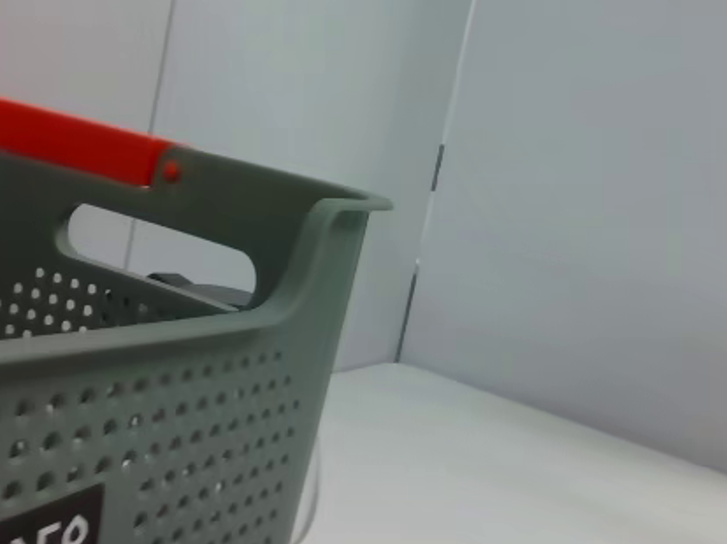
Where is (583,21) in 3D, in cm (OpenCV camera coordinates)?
(18.7, -21.3, 90.9)

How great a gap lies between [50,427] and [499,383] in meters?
0.723

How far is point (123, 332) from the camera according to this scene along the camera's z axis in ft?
0.892

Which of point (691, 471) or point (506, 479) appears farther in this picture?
point (691, 471)

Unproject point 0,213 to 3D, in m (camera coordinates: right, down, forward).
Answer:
(-0.172, -0.028, 0.504)

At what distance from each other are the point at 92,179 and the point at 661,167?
1.777ft

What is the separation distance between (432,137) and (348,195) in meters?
0.558

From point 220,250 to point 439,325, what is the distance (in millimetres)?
308

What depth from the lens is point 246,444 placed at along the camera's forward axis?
0.351 metres

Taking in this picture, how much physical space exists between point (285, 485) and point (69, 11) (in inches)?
12.08

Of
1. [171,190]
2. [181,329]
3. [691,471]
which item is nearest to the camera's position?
[181,329]

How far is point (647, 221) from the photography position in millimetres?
890

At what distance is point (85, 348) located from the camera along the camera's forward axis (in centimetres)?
25.4

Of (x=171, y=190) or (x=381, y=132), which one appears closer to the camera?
(x=171, y=190)

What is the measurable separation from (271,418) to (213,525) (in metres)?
0.039

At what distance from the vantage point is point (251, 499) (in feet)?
1.197

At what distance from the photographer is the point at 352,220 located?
0.367 metres

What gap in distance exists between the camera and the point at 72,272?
19.26 inches

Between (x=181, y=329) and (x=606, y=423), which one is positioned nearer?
(x=181, y=329)

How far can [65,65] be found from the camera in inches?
22.42

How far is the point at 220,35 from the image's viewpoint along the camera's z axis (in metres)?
0.670

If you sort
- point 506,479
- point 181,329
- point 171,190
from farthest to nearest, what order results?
point 506,479
point 171,190
point 181,329

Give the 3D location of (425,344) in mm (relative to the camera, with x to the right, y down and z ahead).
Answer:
(57, 67, 989)
